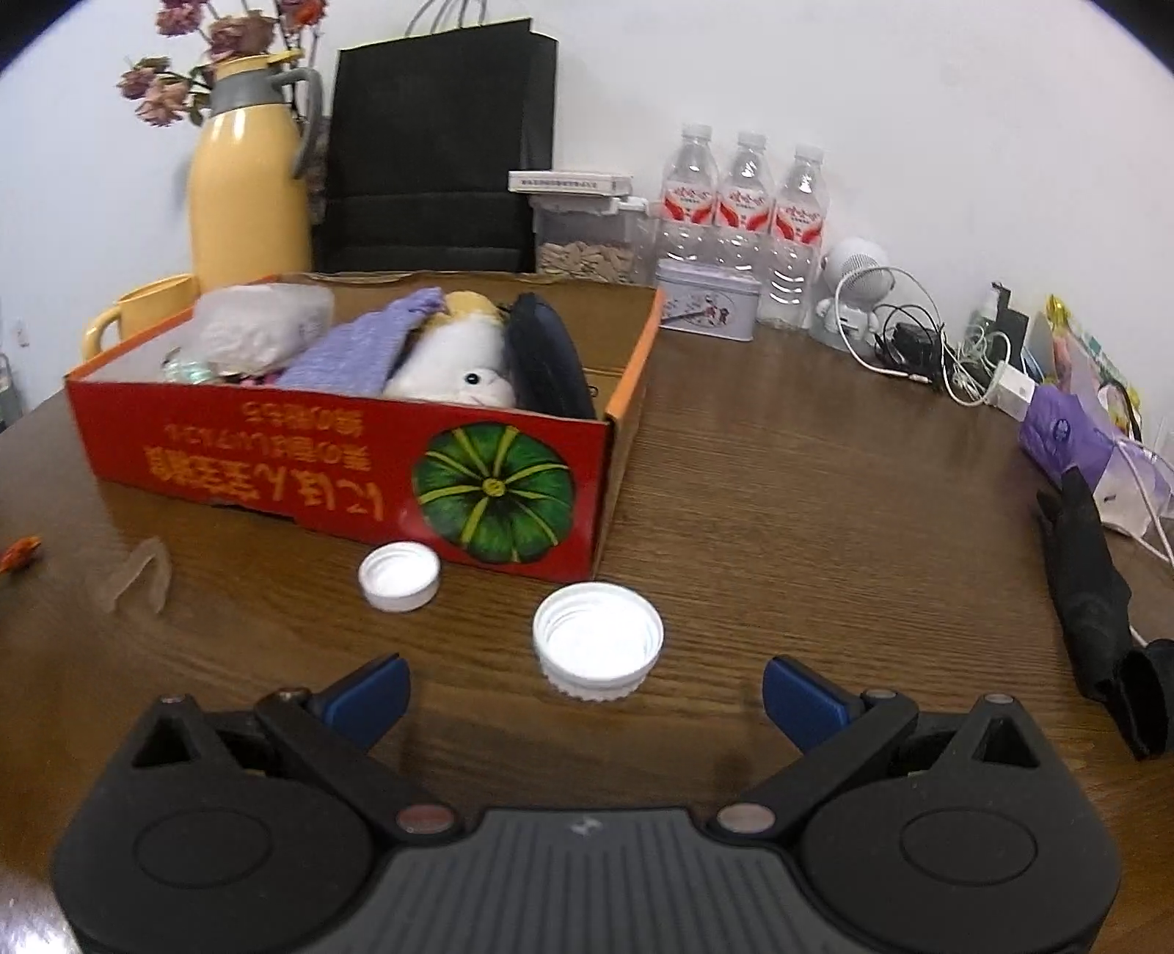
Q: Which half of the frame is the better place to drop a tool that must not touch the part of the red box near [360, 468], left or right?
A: right
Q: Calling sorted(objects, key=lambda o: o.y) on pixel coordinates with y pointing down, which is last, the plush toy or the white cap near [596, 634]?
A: the white cap
